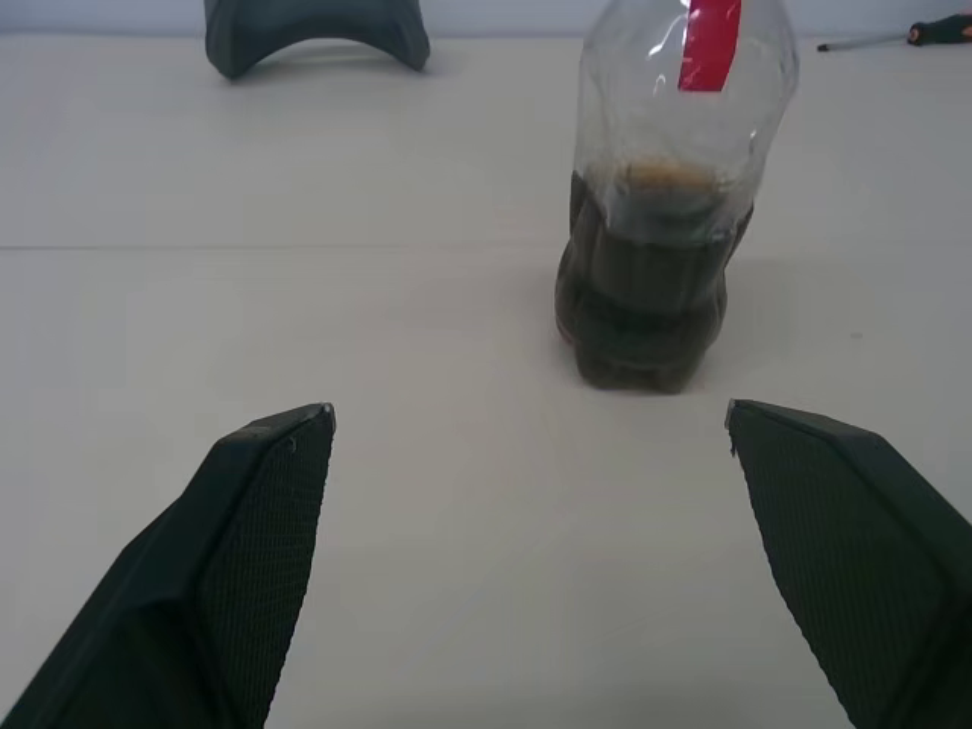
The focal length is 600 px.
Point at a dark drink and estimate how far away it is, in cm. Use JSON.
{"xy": [646, 290], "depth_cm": 19.3}
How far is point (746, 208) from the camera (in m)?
0.183
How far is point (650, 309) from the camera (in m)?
0.197
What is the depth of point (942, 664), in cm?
5.8
